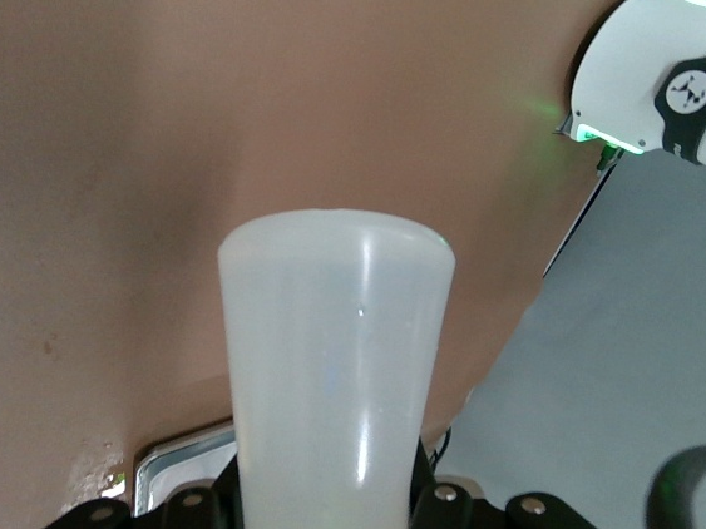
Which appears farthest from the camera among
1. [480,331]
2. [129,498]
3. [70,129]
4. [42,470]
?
[480,331]

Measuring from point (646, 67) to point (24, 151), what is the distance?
0.530 m

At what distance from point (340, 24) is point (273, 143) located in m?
0.095

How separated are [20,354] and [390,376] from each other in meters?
0.330

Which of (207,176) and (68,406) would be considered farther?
(68,406)

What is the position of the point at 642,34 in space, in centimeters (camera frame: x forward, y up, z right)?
(47.9, 23.2, 29.1)

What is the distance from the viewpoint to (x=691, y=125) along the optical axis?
1.459 feet

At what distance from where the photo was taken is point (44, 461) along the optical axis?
16.77 inches

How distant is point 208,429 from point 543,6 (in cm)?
53.7

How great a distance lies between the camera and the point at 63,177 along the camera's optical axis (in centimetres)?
29.6

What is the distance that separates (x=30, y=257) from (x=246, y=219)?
14.8cm

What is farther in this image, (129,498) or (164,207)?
(129,498)

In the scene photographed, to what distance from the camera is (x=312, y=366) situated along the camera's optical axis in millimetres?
131

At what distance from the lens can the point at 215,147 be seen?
13.39 inches

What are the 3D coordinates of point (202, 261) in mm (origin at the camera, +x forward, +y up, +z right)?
(394, 2, -121)

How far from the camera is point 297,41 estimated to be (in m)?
0.327

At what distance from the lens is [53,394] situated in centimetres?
38.8

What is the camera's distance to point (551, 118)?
55.5 cm

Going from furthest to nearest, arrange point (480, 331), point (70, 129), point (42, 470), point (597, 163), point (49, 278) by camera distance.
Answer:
point (480, 331) > point (597, 163) > point (42, 470) > point (49, 278) > point (70, 129)

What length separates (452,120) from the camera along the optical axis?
46.1 centimetres

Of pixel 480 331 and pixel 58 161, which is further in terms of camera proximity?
pixel 480 331

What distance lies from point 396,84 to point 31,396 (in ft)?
1.244

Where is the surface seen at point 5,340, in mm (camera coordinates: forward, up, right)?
(338, -52, -240)
